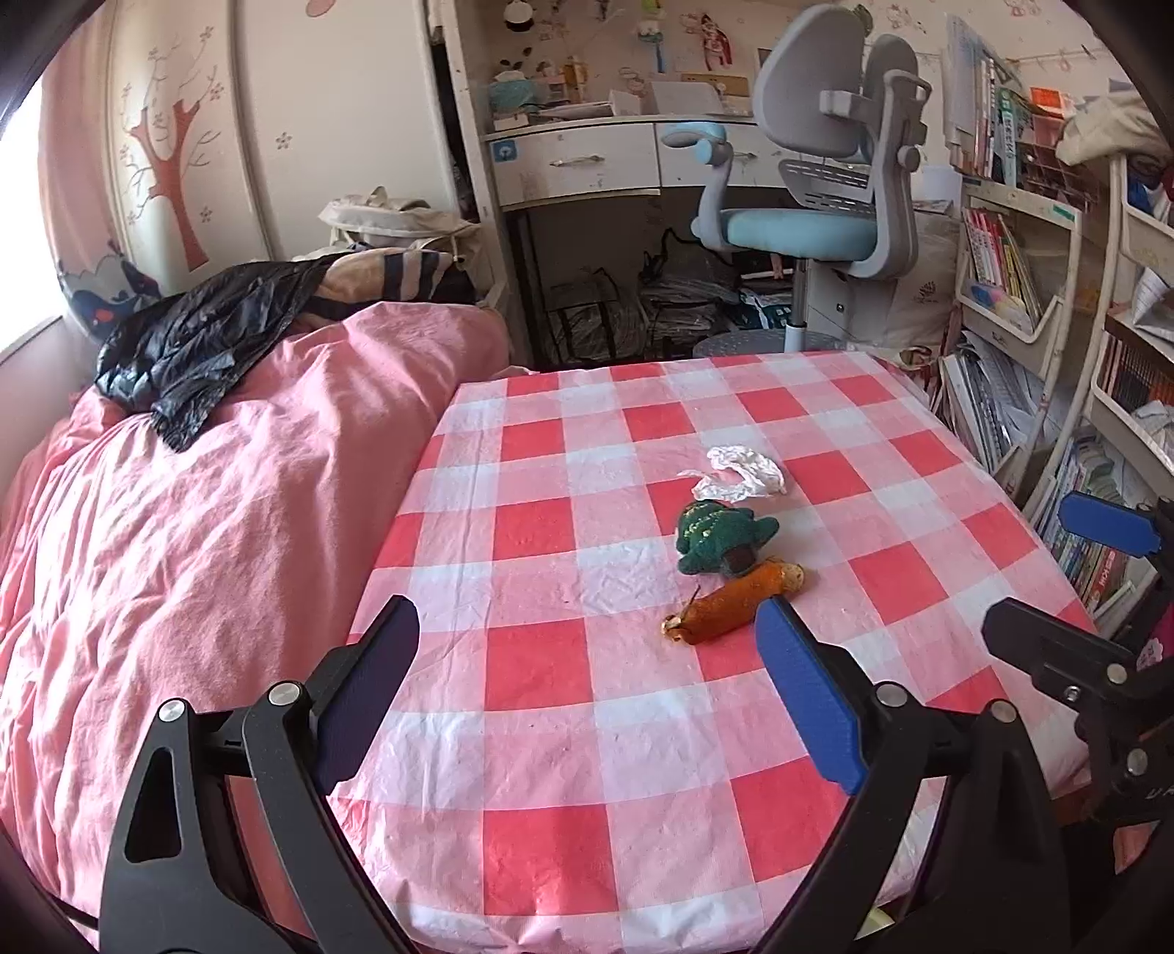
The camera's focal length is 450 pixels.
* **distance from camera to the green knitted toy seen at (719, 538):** 245 mm
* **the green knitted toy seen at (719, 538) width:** 53 mm
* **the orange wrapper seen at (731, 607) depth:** 223 mm
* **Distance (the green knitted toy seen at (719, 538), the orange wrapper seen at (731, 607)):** 41 mm
